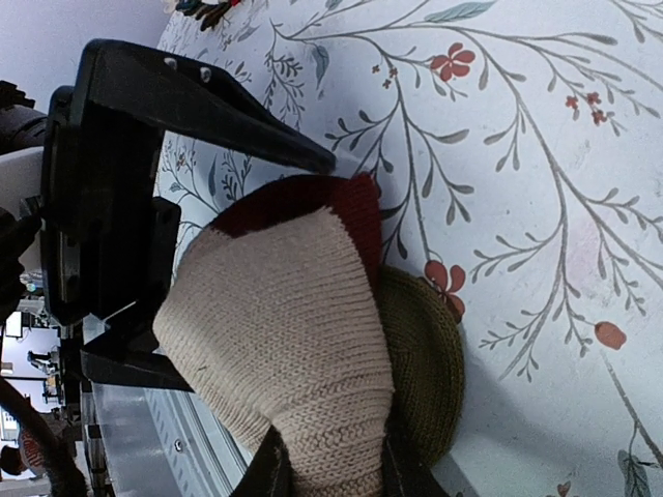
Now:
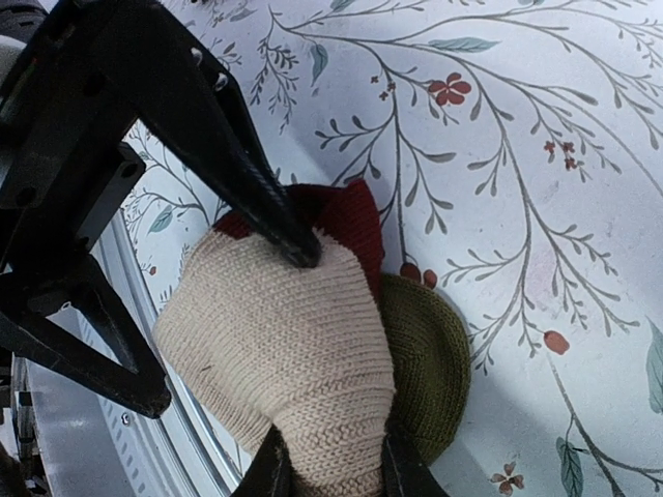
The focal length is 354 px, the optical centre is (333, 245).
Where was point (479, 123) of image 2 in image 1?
[489, 92]
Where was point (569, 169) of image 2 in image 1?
[598, 123]
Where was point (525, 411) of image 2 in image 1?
[579, 421]
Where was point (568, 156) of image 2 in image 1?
[594, 109]
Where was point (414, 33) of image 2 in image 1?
[408, 13]
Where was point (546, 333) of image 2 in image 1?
[597, 325]
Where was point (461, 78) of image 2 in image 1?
[463, 47]
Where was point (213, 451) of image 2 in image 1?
hidden
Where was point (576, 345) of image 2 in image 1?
[634, 336]
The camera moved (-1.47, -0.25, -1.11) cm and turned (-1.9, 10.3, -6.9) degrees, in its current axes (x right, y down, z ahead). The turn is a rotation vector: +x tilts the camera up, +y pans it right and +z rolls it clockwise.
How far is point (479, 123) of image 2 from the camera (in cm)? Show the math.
Match in image 1: (489, 92)
Lens distortion: too large to triangulate
Depth by eye ≈ 10.8 cm
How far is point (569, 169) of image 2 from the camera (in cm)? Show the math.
Match in image 1: (598, 123)
Lens distortion: too large to triangulate
Depth by eye ≈ 8.9 cm
